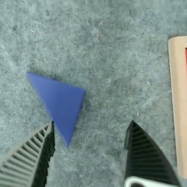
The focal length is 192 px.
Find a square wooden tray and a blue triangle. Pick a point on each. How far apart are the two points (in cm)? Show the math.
Square wooden tray: pixel (177, 107), depth ≈ 16.6 cm
Blue triangle: pixel (60, 102), depth ≈ 14.9 cm
Offset in the image plane ≈ 10.0 cm
Depth offset = 16.6 - 14.9 = 1.7 cm
Straight-line distance = sqrt(offset in the image plane^2 + depth offset^2) = sqrt(10.0^2 + 1.7^2) = 10.1 cm
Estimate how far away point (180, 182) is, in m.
0.17
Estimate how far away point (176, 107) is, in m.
0.17
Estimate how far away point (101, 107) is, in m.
0.16
